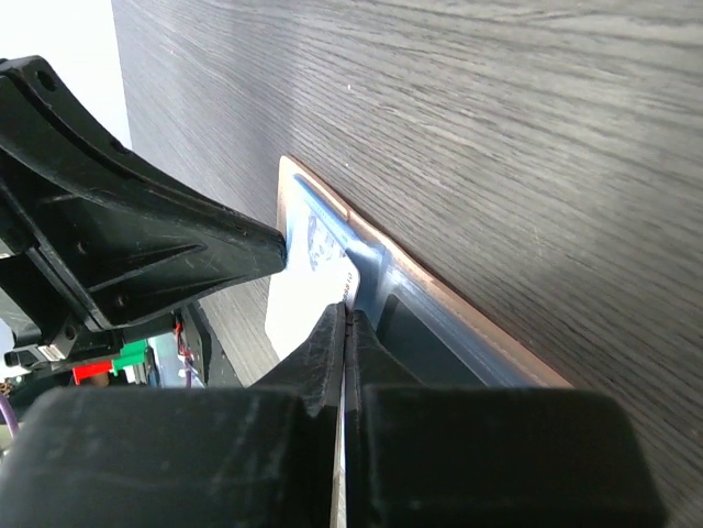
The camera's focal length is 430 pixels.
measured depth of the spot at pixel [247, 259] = 19 cm
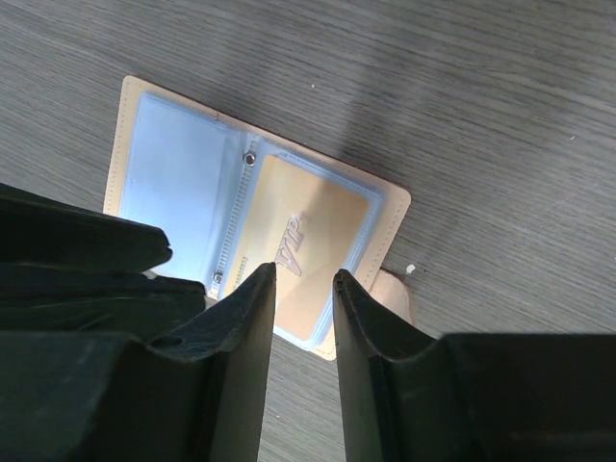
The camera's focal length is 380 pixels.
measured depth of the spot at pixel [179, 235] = 21 cm
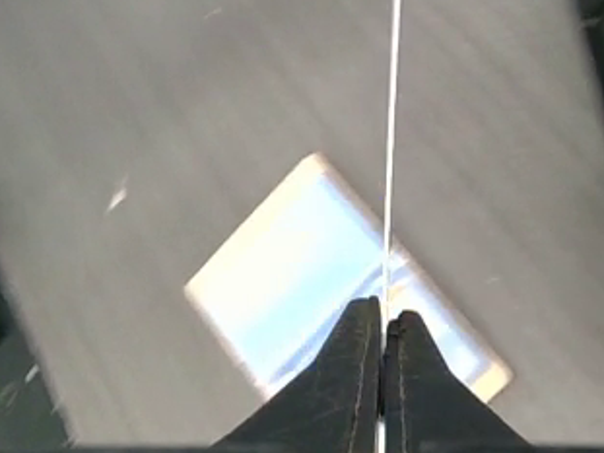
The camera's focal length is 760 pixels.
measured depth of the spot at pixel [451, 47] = 38 cm
